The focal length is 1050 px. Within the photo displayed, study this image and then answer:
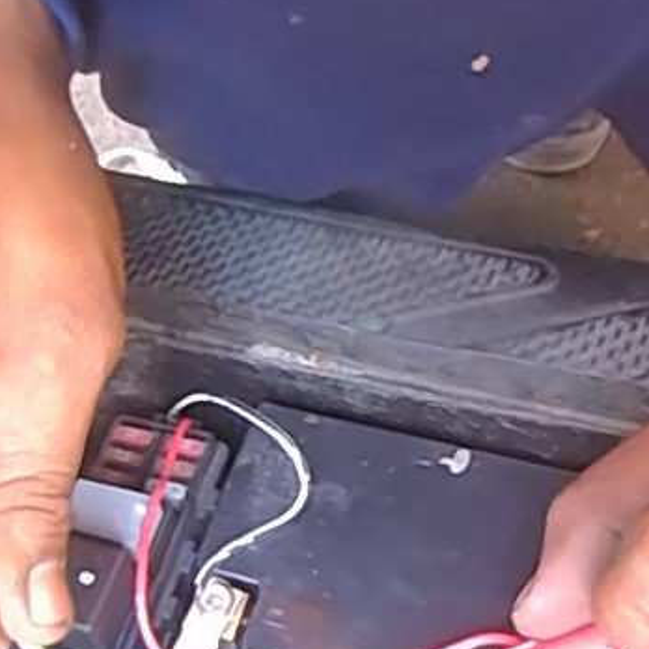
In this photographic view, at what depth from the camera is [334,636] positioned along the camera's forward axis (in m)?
0.230

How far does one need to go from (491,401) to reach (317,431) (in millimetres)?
43

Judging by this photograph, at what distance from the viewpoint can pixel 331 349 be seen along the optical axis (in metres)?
0.268

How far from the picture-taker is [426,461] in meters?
0.258

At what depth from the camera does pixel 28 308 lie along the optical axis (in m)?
0.185

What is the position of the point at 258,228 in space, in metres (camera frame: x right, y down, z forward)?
(-0.018, -0.025, 0.282)

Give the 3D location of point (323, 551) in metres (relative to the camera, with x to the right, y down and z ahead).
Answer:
(0.000, 0.053, 0.244)

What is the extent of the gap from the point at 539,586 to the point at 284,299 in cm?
9.9

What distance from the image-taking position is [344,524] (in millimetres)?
247

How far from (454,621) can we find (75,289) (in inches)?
4.37

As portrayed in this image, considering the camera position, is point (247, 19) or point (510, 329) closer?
point (247, 19)

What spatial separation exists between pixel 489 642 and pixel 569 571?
28mm

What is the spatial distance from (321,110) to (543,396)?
0.096 meters

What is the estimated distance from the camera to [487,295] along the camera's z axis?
26.4 centimetres

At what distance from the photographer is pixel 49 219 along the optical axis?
0.189 metres

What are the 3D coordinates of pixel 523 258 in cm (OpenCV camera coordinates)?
(4.9, -1.6, 27.0)

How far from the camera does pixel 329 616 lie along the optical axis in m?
0.233

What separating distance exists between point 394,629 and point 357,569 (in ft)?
0.057

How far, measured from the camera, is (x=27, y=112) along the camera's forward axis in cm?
19.6
